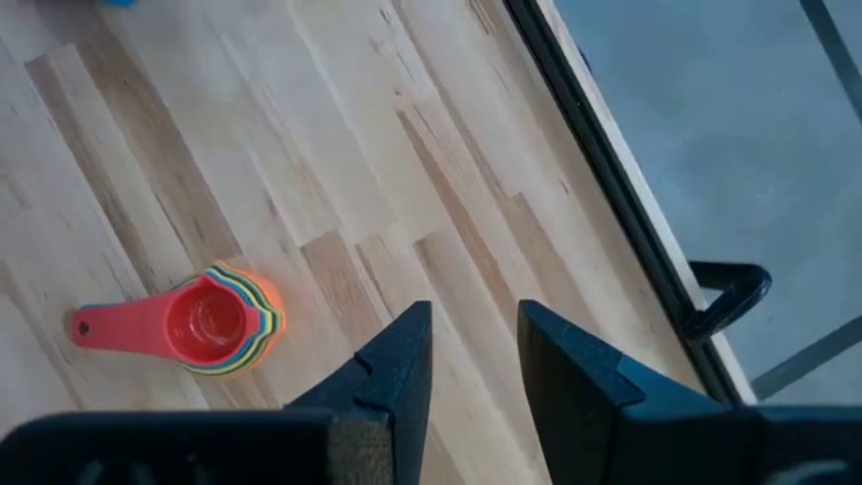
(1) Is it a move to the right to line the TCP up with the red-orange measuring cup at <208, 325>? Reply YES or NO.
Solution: NO
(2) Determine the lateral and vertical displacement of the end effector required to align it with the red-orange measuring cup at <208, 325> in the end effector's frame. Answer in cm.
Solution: It's 19.1 centimetres to the left and 12.3 centimetres down in the gripper's frame.
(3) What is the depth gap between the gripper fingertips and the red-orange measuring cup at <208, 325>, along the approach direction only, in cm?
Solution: I'd say 19.8 centimetres.
